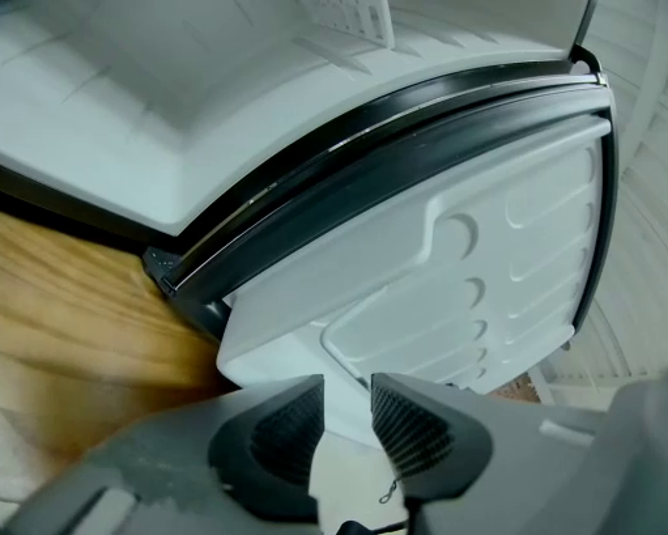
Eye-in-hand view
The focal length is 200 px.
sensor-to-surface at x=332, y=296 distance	7.8 cm
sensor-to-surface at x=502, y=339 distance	19.6 cm
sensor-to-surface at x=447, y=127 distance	8.4 cm
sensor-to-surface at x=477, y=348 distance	19.9 cm
